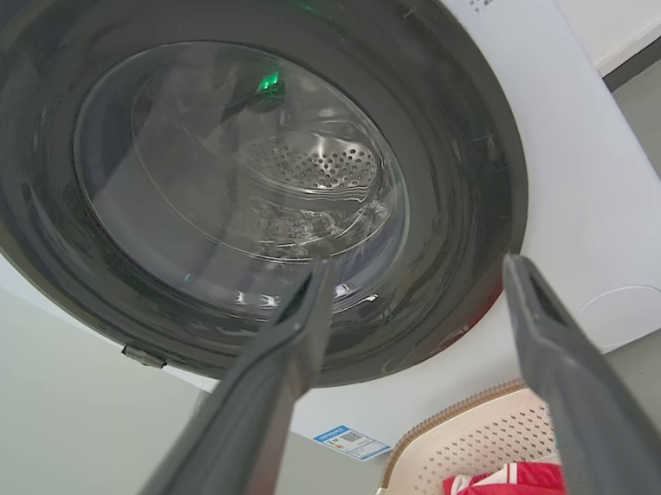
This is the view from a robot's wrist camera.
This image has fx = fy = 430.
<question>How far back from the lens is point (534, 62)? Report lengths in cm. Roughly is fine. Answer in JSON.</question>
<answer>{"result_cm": 31}</answer>
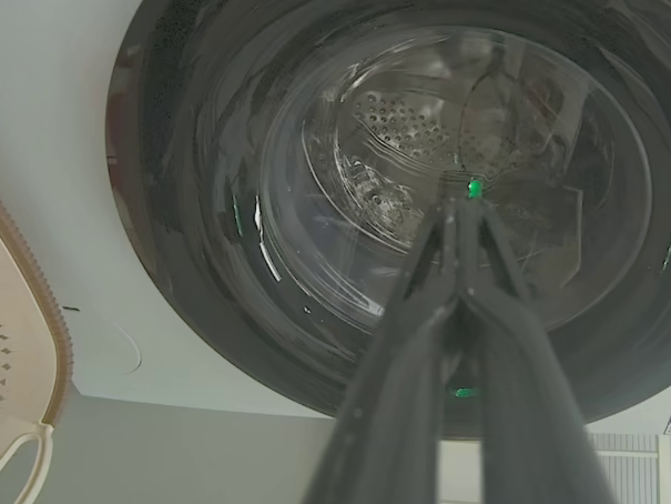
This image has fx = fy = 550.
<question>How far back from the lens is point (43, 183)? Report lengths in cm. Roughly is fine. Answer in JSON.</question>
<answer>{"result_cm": 54}</answer>
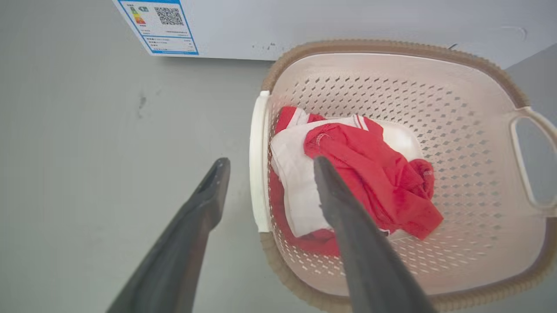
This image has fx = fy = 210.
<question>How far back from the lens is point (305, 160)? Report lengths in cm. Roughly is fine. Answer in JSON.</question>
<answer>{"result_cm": 29}</answer>
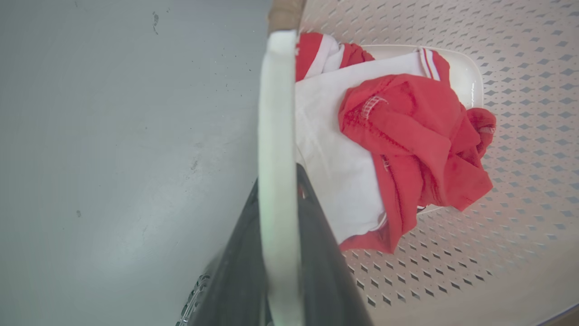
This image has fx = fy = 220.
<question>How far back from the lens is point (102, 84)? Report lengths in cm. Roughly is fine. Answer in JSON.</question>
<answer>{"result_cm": 43}</answer>
